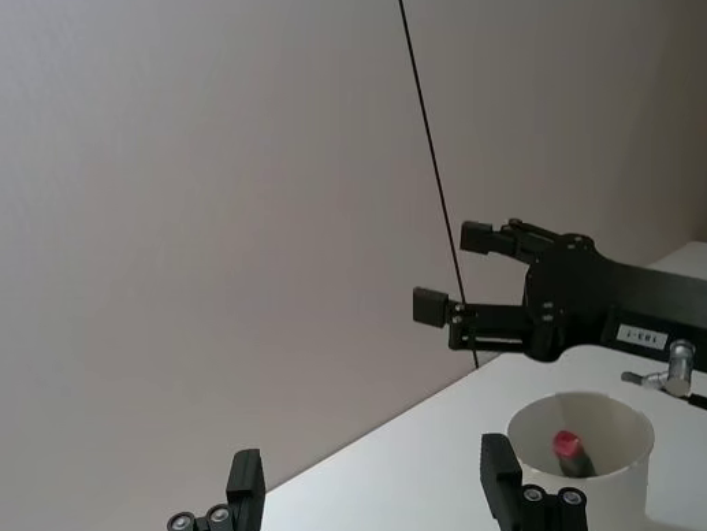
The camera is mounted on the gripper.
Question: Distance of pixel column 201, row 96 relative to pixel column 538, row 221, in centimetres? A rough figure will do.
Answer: 41 centimetres.

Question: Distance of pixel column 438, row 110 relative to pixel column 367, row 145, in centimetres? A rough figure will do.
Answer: 9 centimetres.

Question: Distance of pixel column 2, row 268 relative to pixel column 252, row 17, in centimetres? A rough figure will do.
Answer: 28 centimetres.

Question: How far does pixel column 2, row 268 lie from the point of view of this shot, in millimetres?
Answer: 396 millimetres.

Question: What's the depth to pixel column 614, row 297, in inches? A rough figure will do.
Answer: 10 inches.

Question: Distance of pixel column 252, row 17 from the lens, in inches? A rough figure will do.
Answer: 18 inches.

